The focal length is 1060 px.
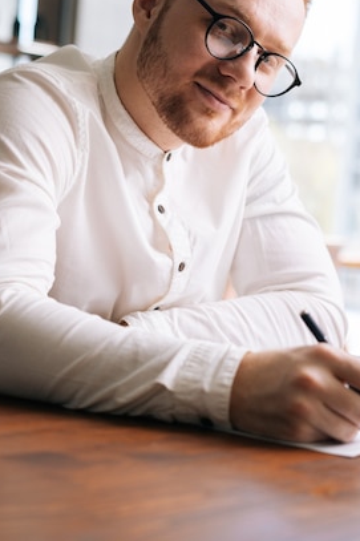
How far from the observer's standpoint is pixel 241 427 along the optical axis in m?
1.07

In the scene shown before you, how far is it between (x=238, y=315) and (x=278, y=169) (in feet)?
1.60

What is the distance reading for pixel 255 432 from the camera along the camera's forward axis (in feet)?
3.49

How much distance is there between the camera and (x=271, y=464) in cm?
95

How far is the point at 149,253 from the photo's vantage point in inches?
62.9

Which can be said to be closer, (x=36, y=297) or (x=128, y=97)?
(x=36, y=297)

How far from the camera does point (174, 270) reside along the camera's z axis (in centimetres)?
164

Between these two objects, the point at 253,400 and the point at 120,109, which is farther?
the point at 120,109

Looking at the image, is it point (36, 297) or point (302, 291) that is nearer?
point (36, 297)

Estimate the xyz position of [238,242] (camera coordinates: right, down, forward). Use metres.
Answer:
(0.10, -0.05, 1.87)

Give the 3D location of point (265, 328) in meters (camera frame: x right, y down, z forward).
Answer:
(0.12, 0.09, 1.56)

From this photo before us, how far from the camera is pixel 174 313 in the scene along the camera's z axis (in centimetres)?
150

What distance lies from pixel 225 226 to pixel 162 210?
0.16 meters

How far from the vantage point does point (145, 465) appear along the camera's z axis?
2.91 feet

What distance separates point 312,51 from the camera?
601 centimetres

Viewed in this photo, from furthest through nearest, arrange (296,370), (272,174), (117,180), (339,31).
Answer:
(339,31) → (272,174) → (117,180) → (296,370)

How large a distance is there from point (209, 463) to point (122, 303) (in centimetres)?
71

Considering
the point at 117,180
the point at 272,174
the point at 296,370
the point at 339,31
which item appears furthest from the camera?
the point at 339,31

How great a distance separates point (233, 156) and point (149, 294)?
0.34 meters

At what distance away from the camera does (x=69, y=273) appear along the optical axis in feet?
5.04

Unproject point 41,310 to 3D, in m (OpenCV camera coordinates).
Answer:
(-0.15, 0.04, 1.16)

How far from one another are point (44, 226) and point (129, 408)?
315 millimetres

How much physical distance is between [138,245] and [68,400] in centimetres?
50
